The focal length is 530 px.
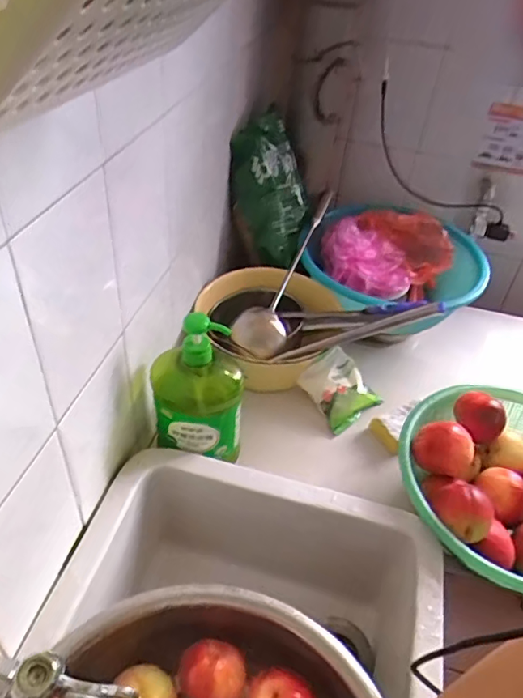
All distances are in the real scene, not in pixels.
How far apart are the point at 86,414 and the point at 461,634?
66.2 centimetres

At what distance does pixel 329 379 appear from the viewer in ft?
2.76

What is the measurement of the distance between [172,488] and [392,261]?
59.7 centimetres

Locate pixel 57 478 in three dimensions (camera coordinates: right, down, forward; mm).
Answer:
(-206, 131, 540)

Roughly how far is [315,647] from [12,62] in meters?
0.57

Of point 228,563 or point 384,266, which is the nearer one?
point 228,563

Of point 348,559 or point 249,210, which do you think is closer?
point 348,559

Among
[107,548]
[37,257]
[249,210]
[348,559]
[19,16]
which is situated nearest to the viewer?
[19,16]

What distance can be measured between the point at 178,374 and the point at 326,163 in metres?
0.64

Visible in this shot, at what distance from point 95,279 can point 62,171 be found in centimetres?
11.8

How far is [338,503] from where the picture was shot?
2.201 feet

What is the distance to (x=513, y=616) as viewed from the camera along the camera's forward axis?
2.677 feet

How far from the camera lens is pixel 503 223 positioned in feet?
3.48

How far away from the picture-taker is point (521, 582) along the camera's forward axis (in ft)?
1.92

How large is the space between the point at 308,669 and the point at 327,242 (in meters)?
0.71

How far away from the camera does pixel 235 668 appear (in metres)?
0.55

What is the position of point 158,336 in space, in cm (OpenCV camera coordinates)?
(-14.0, -1.7, 72.4)

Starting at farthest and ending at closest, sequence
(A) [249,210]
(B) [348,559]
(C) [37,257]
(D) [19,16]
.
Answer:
(A) [249,210], (B) [348,559], (C) [37,257], (D) [19,16]

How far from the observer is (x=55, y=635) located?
1.806 ft

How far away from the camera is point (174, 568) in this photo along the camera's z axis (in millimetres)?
810

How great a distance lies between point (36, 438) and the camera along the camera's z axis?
19.01 inches

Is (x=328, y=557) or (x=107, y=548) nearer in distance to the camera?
(x=107, y=548)

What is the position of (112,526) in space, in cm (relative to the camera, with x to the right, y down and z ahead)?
(-17.6, 21.0, 63.1)
